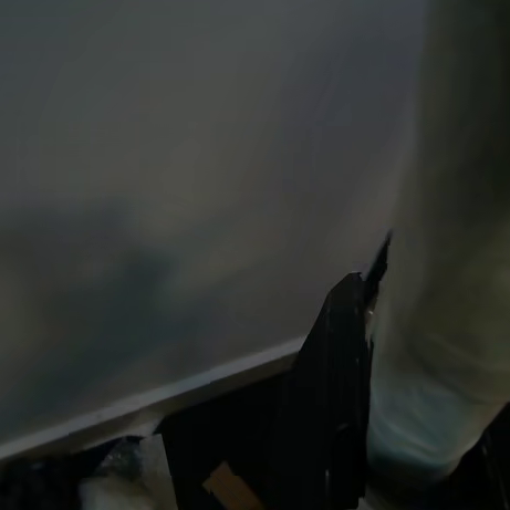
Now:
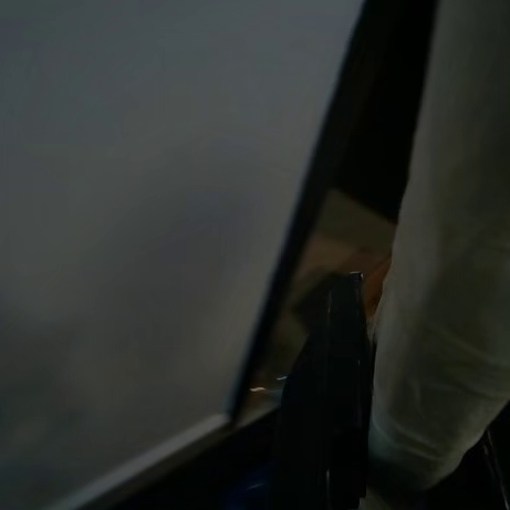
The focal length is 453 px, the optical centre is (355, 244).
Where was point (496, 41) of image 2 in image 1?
on the gripper
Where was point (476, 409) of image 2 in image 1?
on the gripper
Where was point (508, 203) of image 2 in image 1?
on the gripper
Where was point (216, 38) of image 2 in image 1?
out of view
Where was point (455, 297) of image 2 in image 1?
on the gripper
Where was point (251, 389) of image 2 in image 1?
hidden
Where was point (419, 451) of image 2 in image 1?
on the gripper
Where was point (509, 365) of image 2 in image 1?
on the gripper
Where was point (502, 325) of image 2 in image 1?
on the gripper
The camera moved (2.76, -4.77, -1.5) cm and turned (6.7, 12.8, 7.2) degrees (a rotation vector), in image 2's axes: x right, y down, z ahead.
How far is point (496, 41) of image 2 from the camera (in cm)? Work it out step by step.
Match in image 1: it moves with the camera, so can't triangulate
Depth by eye ≈ 4.4 cm
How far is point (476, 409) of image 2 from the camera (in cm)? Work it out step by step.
Match in image 1: it moves with the camera, so can't triangulate
Depth by eye ≈ 5.9 cm
